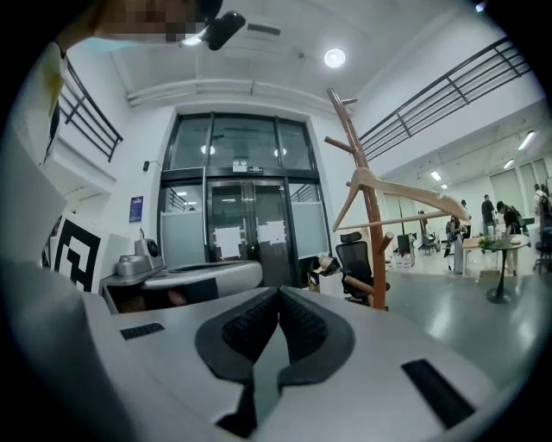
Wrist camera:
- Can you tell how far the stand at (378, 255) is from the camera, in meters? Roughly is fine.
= 0.29
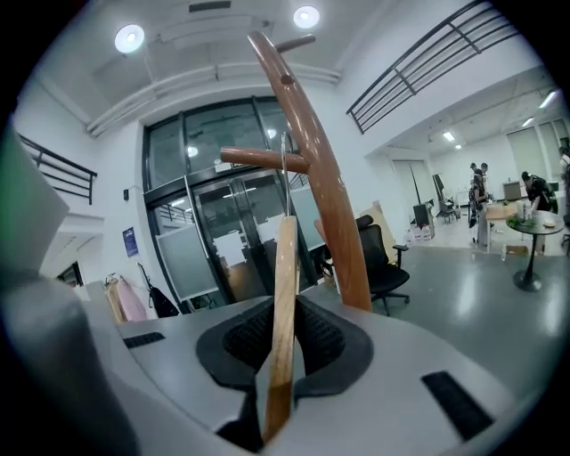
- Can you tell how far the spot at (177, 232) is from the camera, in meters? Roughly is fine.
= 2.10
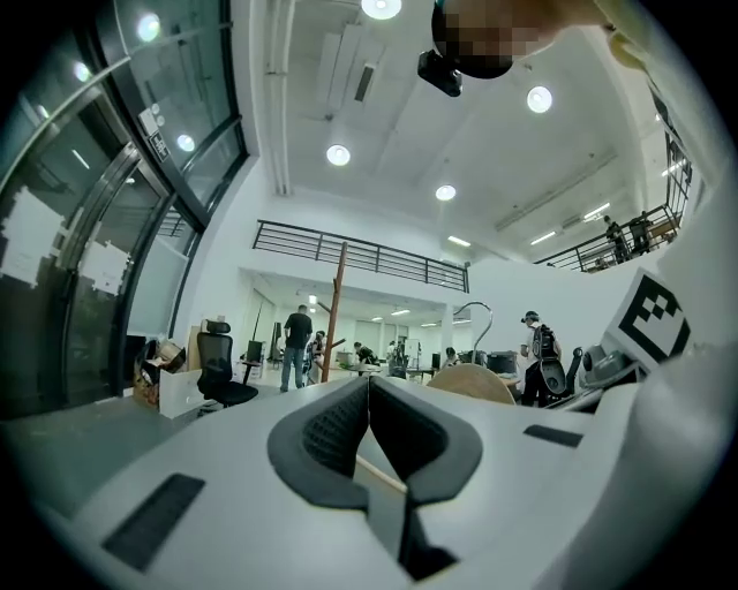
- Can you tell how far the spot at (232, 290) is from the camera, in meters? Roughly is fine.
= 3.40
